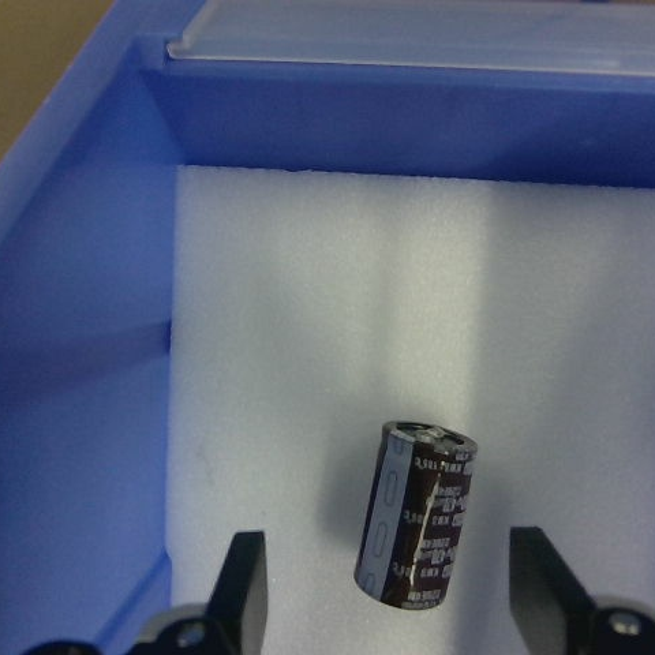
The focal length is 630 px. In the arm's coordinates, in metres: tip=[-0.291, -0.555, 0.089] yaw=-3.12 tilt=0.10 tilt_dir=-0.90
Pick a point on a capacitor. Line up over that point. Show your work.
Capacitor: pixel (415, 512)
Where the gripper would land: (385, 516)
Error right in the picture ≈ 0.009 m
Error up in the picture ≈ 0.003 m
Picture right, in the arm's axes = (cos(yaw), sin(yaw)) = (cos(-3.12), sin(-3.12)) = (-1.000, -0.022)
Picture up, in the arm's axes = (-sin(yaw), cos(yaw)) = (0.022, -1.000)
Move = error right × picture right + error up × picture up = 0.009 × (-1.000, -0.022) + 0.003 × (0.022, -1.000) = (-0.009, -0.003) m
New position = tip + move = (-0.291, -0.555) + (-0.009, -0.003) = (-0.300, -0.558) m
Length of the move = √((-0.009)² + (-0.003)²) = 0.009 m
Already lined up (within 0.02 m)? 0.009 < 0.02, so yes
